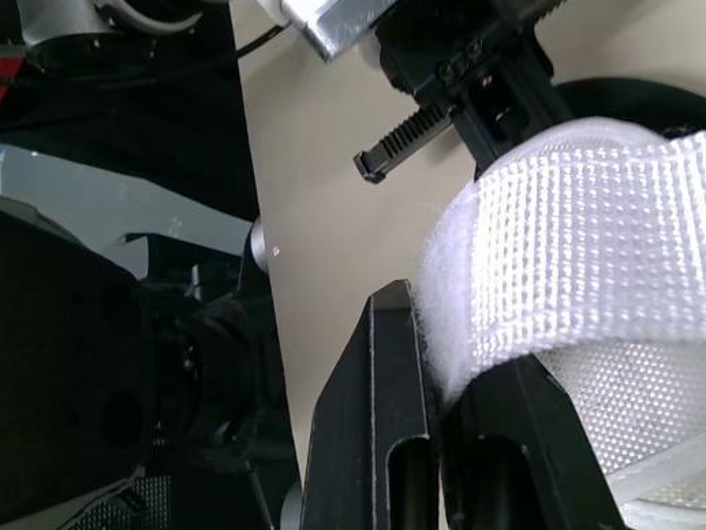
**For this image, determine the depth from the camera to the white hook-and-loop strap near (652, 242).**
roughly 6.0 centimetres

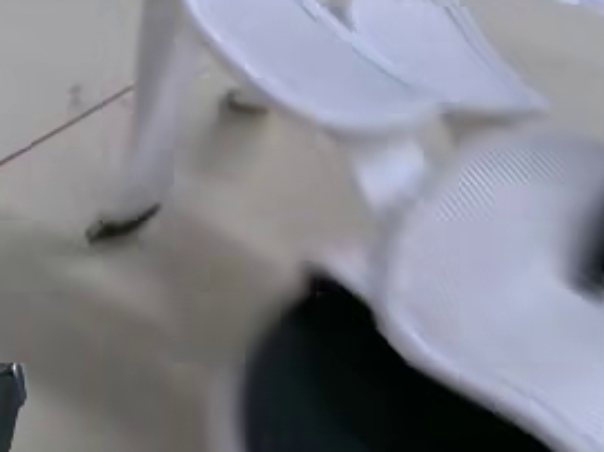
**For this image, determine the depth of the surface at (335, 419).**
roughly 17.5 centimetres

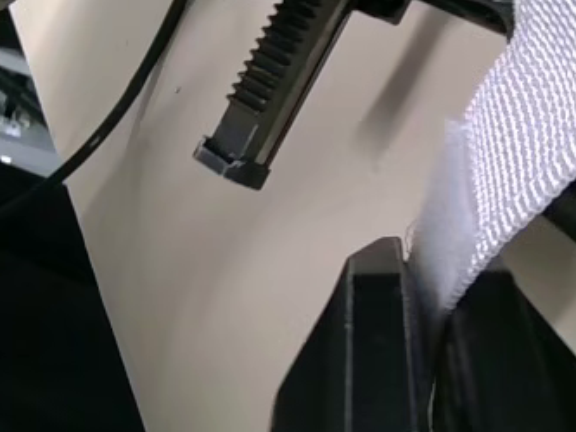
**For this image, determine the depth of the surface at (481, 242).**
roughly 7.1 centimetres

